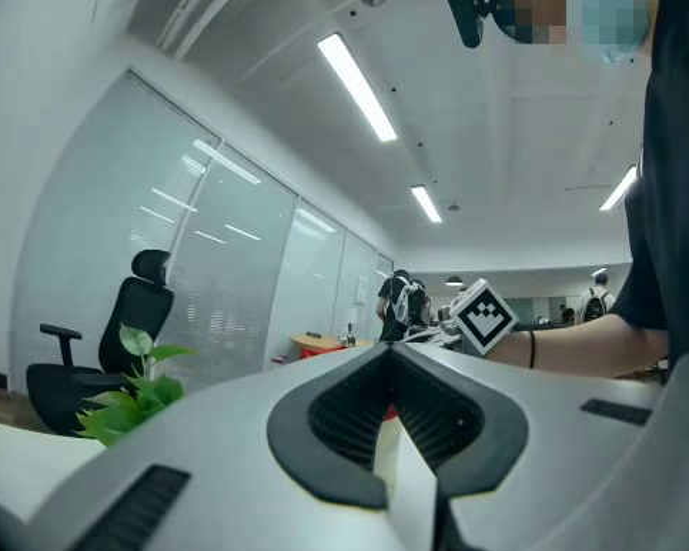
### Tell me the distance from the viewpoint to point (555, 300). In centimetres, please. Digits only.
432.9

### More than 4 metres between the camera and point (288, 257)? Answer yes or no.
no

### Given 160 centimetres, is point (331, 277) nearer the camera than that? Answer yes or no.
no

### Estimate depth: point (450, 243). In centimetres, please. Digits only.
470.3

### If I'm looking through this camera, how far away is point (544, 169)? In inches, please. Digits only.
98.1

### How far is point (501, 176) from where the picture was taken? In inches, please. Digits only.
118.1

